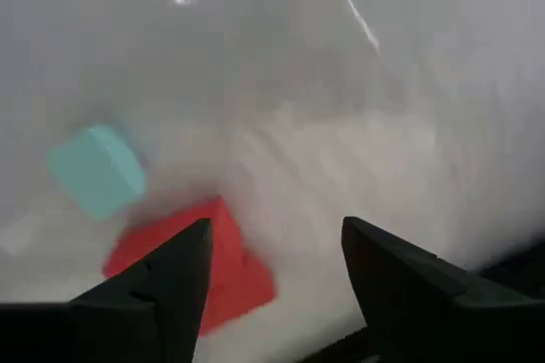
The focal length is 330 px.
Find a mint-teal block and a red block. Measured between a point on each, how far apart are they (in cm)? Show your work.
Mint-teal block: pixel (94, 168), depth ~ 16.9 cm
Red block: pixel (221, 256), depth ~ 16.2 cm
Offset in the image plane ~ 7.9 cm
Depth offset = 16.9 - 16.2 = 0.7 cm
Total distance = sqrt(offset in the image plane**2 + depth offset**2) = sqrt(7.9**2 + 0.7**2) = 7.9 cm
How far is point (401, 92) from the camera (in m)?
0.147
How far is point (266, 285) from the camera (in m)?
0.193
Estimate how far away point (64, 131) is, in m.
0.161
